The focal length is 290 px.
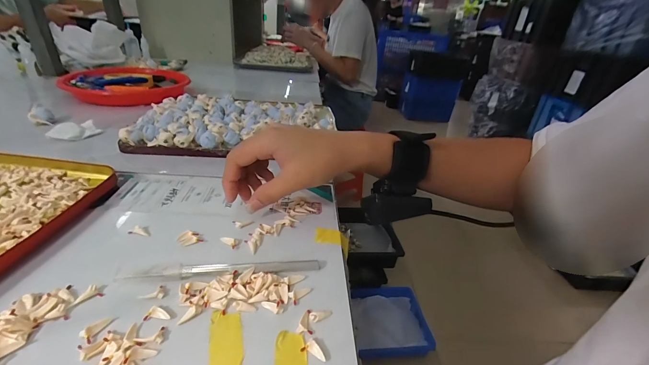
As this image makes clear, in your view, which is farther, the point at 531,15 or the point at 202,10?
the point at 531,15

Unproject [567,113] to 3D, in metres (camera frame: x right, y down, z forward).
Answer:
(1.115, -0.317, 1.350)

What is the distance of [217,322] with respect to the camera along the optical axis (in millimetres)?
198

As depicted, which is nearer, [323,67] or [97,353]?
[97,353]

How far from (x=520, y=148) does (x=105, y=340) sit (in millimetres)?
376

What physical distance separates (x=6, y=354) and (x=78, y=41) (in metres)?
0.714

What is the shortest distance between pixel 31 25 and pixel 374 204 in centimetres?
78.8

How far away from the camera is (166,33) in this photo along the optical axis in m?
1.122

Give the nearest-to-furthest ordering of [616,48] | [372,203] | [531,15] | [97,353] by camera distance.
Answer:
[97,353] < [372,203] < [616,48] < [531,15]

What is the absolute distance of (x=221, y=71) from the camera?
3.161 ft

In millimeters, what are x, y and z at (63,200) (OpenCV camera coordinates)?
(-246, 17, 277)

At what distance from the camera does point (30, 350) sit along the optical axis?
0.173 m

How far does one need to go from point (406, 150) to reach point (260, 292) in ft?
0.591

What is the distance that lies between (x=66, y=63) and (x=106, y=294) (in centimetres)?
73.6

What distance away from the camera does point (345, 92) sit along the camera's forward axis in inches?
51.85

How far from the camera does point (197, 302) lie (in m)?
0.206

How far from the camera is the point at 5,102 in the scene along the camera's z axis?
0.654m

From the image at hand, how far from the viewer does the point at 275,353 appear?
18.2cm

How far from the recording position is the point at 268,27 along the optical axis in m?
1.878

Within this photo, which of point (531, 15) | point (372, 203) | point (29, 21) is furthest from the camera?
point (531, 15)

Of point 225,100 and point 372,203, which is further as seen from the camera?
point 225,100

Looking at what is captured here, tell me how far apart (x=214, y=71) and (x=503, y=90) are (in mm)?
1531

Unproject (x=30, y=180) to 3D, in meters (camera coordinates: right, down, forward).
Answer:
(-0.307, -0.002, 0.308)
